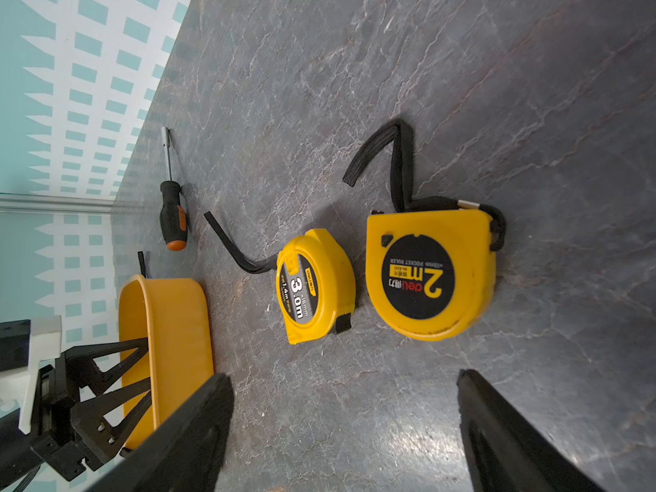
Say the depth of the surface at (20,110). 51.9 centimetres
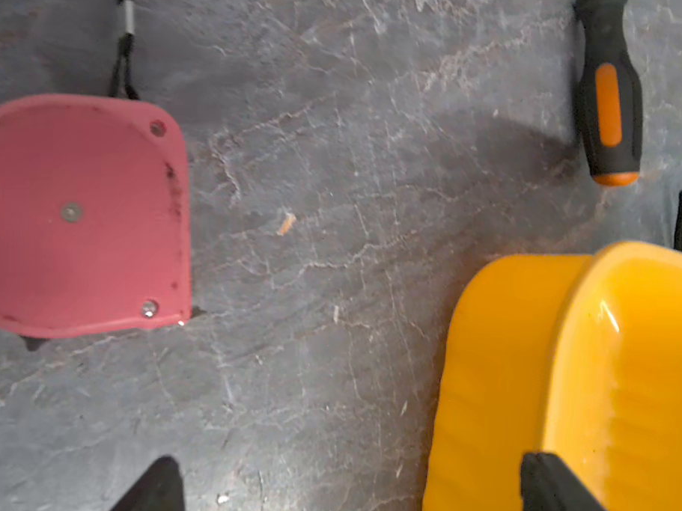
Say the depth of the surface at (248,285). 17.7 centimetres
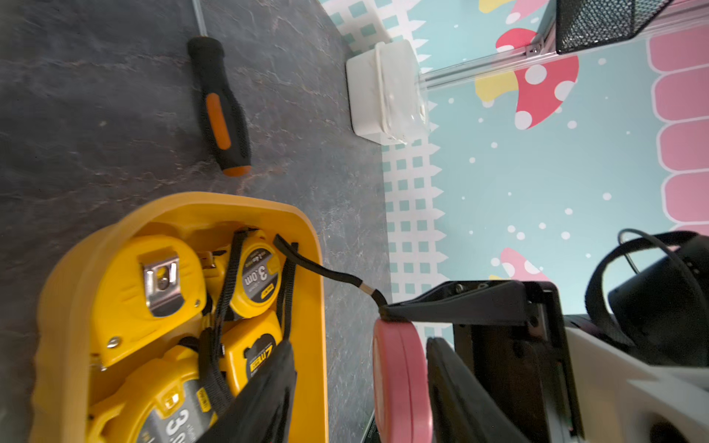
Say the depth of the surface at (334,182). 41.2 centimetres
